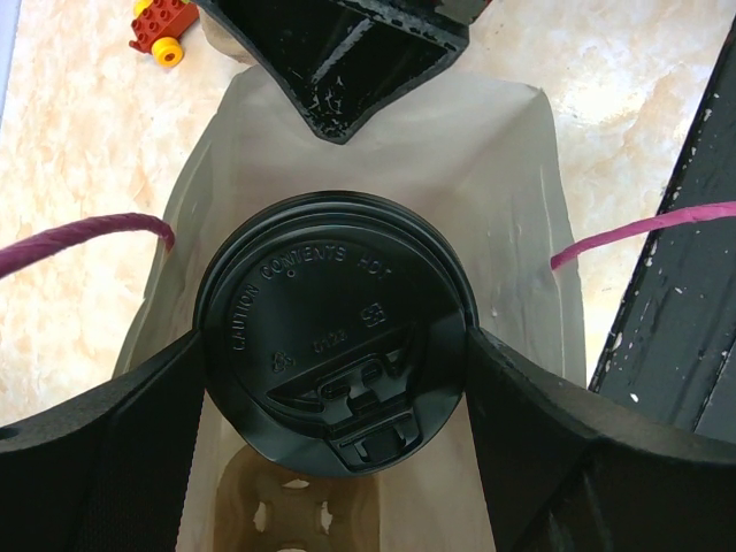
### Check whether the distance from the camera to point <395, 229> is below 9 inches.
Yes.

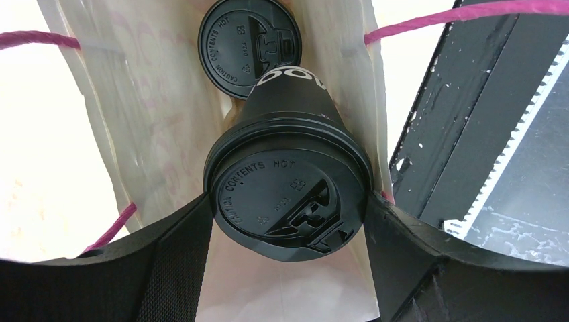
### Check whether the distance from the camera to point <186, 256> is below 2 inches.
No.

